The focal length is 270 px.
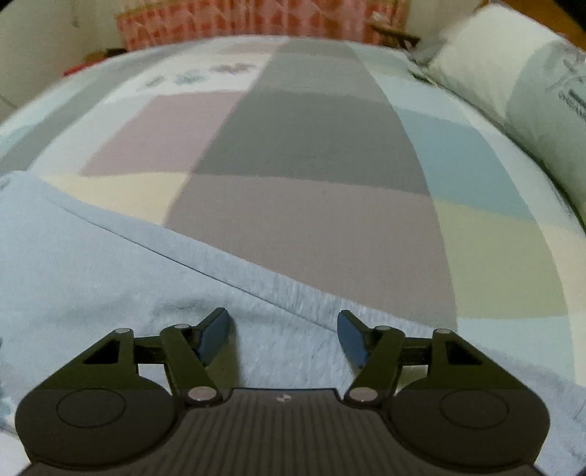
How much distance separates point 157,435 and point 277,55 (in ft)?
2.40

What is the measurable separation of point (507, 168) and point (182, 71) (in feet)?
2.12

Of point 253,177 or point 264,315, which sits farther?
point 253,177

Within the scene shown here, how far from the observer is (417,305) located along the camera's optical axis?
0.562 feet

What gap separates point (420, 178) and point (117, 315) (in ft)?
0.95

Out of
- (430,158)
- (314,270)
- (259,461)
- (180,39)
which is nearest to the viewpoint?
(259,461)

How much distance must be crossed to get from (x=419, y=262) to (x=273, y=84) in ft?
1.24

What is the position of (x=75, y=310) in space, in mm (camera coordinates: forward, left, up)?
(145, 154, -40)

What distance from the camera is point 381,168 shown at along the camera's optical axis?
0.848 feet

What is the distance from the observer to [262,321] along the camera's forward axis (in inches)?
6.04

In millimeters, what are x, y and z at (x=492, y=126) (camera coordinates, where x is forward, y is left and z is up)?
(396, -399, 256)

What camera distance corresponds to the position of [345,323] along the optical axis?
0.12 meters

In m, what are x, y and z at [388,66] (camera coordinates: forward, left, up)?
(0.570, -0.255, 0.502)

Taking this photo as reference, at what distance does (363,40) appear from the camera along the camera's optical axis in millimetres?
1383

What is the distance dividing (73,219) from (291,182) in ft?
0.70

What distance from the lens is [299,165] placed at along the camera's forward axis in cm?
25.3

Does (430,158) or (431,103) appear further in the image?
(431,103)

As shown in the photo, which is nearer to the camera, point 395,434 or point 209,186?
point 395,434

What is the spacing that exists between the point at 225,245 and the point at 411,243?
0.14 meters

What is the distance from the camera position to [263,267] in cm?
18.3

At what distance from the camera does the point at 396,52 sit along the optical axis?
762 mm

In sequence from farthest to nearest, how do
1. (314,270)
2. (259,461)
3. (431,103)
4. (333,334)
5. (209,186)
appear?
(431,103)
(209,186)
(314,270)
(333,334)
(259,461)

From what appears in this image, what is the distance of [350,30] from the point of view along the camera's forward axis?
133.8 cm
